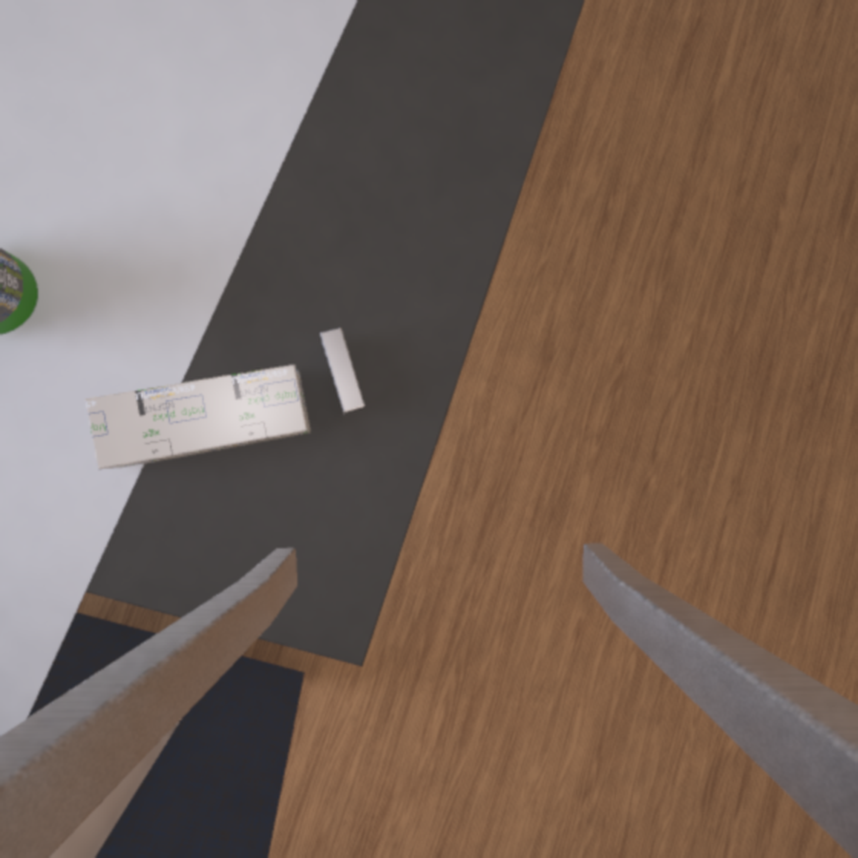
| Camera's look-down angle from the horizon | 80 degrees |
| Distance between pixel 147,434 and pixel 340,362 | 127 mm |
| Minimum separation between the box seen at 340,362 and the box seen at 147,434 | 22 mm |
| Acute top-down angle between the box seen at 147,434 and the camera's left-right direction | 11 degrees |
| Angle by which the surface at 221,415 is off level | 0 degrees |
